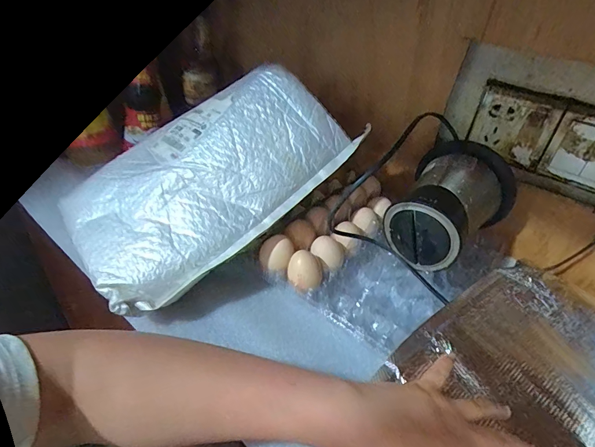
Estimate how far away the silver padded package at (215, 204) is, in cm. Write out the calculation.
Edge pixels: (115, 314), (368, 126)
Real span ≈ 35.6 cm
Span in the image = √((368 - 115)² + (314 - 126)²) = 315 px
Focal length ≈ 370 px
Distance from the camera = focal length · real span / span in the image = 370 · 35.6 / 315 = 41.8 cm
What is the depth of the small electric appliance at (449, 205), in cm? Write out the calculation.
Edge pixels: (392, 250), (499, 155)
Real span ≈ 16.1 cm
Span in the image = √((499 - 392)² + (250 - 155)²) = 143 px
Distance from the camera = focal length · real span / span in the image = 370 · 16.1 / 143 = 41.7 cm
